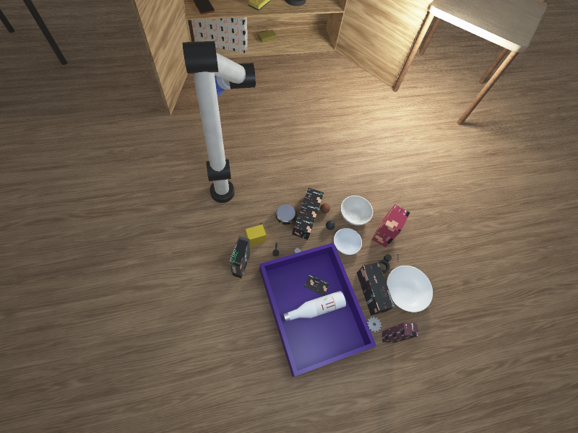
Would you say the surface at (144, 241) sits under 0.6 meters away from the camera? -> no
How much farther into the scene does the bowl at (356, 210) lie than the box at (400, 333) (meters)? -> 0.39
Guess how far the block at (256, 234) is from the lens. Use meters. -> 1.30
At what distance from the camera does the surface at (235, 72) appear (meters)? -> 1.05
